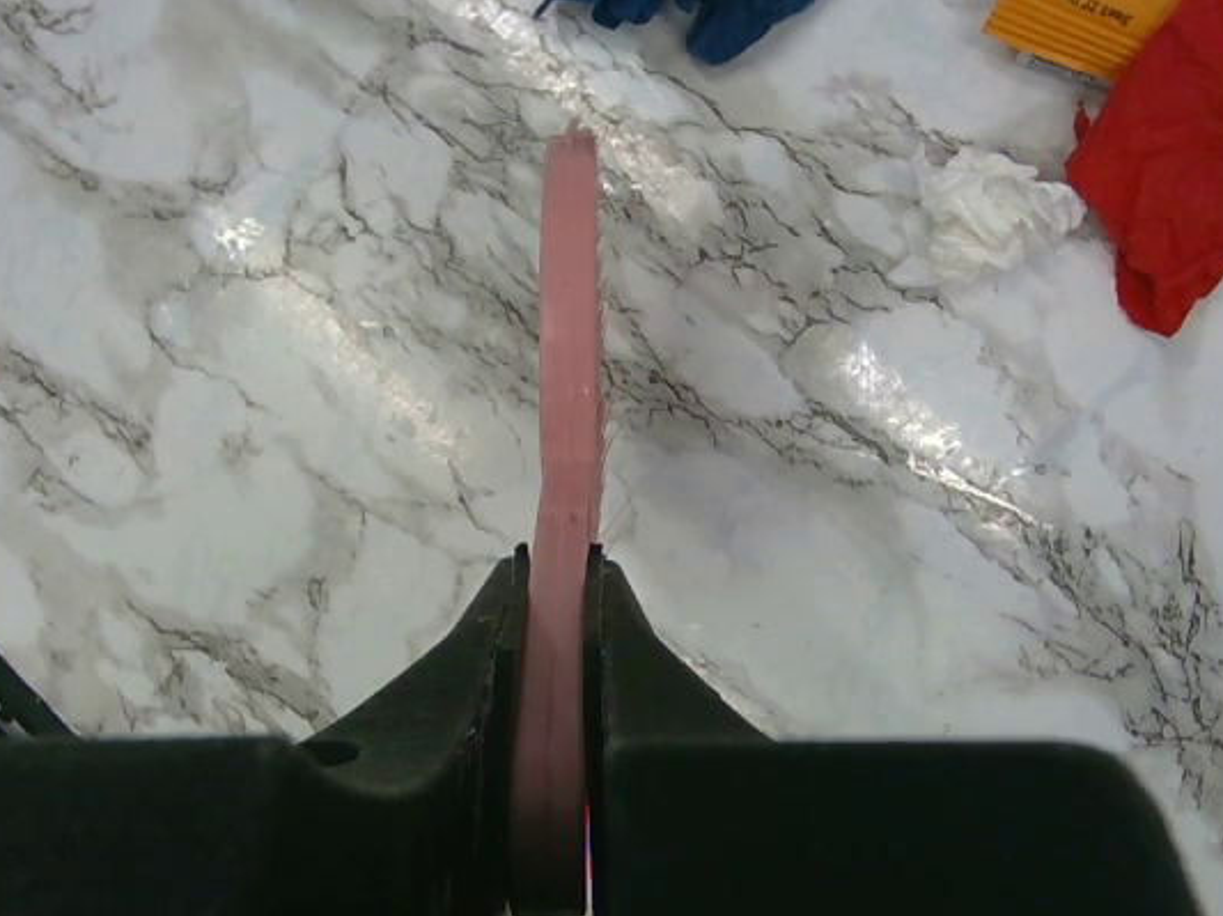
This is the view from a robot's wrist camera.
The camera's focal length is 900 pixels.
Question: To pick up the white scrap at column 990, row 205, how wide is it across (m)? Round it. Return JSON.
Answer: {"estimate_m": 0.04}

